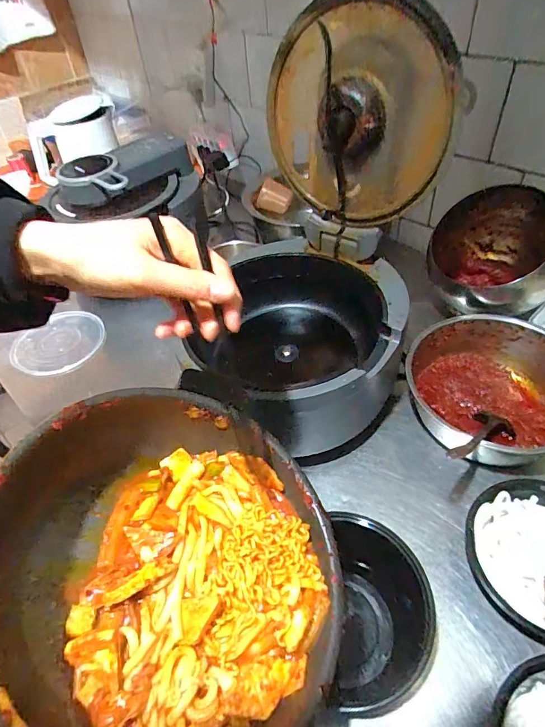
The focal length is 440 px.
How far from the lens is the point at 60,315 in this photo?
0.927 meters

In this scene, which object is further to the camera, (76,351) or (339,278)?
(76,351)

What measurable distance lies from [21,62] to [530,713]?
6.325 ft

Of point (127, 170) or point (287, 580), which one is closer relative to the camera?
point (287, 580)

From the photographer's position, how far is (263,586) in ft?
1.170

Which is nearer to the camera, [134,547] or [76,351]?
[134,547]

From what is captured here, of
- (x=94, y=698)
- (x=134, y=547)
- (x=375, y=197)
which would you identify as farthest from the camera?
(x=375, y=197)

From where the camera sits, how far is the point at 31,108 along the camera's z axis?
1.488 metres

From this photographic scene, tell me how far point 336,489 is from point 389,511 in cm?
7.6

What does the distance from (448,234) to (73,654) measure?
32.97 inches

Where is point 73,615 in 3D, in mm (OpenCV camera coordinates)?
(-147, 186, 328)

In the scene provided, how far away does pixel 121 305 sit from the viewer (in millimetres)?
961

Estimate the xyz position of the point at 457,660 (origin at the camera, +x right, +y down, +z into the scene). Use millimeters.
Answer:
(191, 306, 458)

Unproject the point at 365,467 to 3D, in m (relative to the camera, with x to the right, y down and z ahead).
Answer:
(0.130, 0.146, 0.621)

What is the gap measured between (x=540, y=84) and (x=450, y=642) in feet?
2.562

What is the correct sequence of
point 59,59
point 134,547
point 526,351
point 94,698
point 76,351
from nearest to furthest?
1. point 94,698
2. point 134,547
3. point 526,351
4. point 76,351
5. point 59,59

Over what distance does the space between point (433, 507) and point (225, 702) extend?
366mm

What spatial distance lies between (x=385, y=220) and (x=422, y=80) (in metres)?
0.172

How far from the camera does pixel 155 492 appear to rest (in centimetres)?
41.0

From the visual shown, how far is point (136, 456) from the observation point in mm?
426

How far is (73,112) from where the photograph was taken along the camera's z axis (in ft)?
3.448

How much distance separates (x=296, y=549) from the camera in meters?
0.380

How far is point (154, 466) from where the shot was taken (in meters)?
0.435
